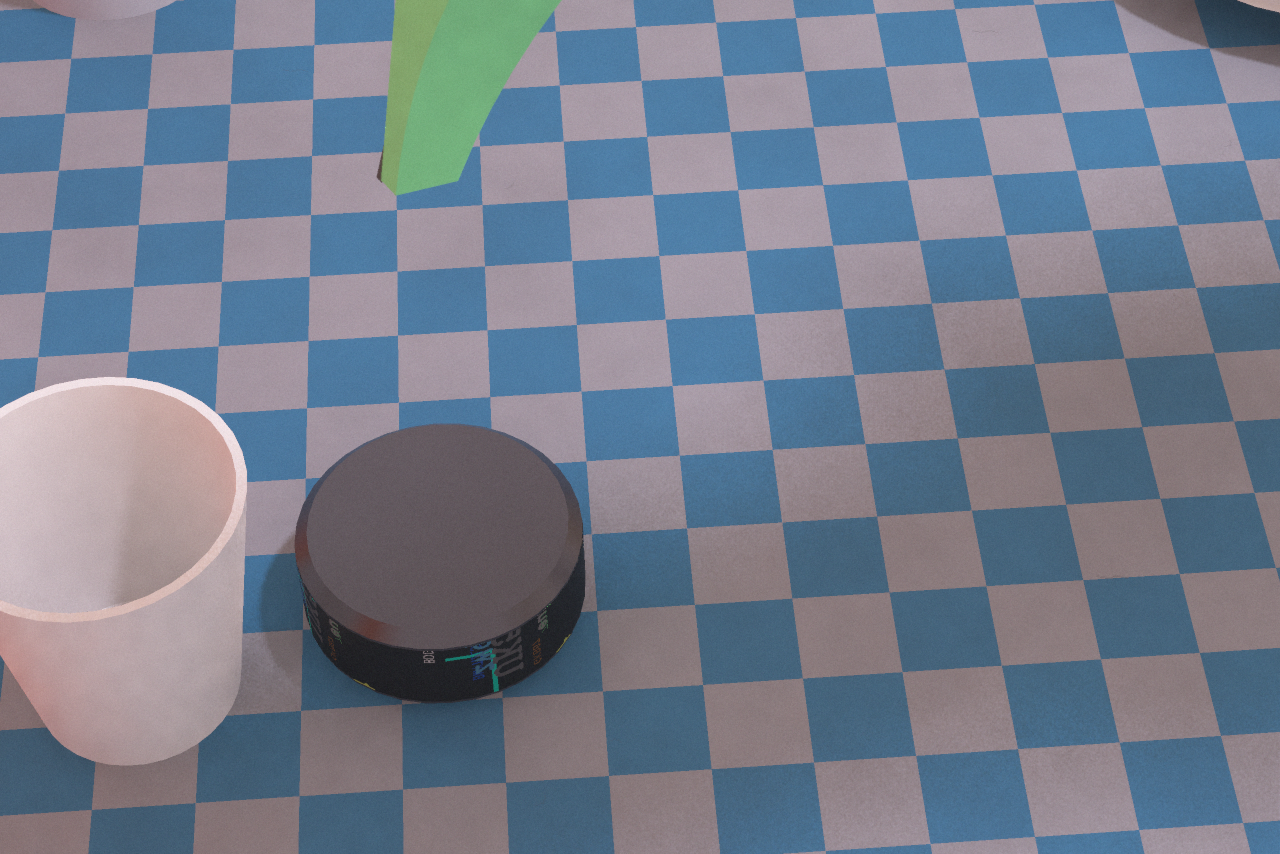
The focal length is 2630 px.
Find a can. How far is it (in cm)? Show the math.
Pixel: (441, 562)
Edge pixels: (300, 583), (583, 543)
Apparent size = sqrt((583 - 300)^2 + (583 - 543)^2) = 286 px
Physical size: about 8.3 cm
Depth = focal length * physical size / apparent size = 2630 * 8.3 / 286 = 76.3 cm
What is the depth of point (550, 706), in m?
0.771
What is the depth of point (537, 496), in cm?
77.7
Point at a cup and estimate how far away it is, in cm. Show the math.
Pixel: (114, 538)
Edge pixels: (123, 378), (123, 764)
Apparent size = 764 - 378 = 386 px
Physical size: about 11.2 cm
Depth = focal length * physical size / apparent size = 2630 * 11.2 / 386 = 76.3 cm
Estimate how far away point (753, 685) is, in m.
0.774
